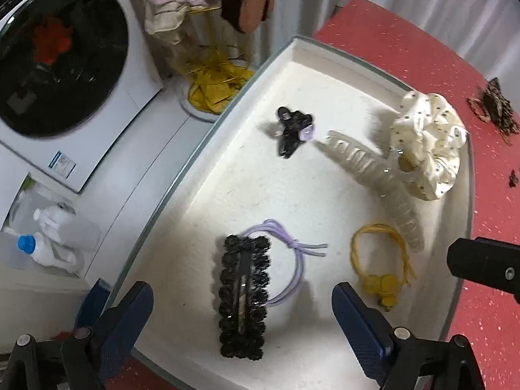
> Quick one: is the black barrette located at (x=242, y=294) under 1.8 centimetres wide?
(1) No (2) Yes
(1)
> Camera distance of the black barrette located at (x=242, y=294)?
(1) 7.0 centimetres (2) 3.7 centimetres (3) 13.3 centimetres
(3)
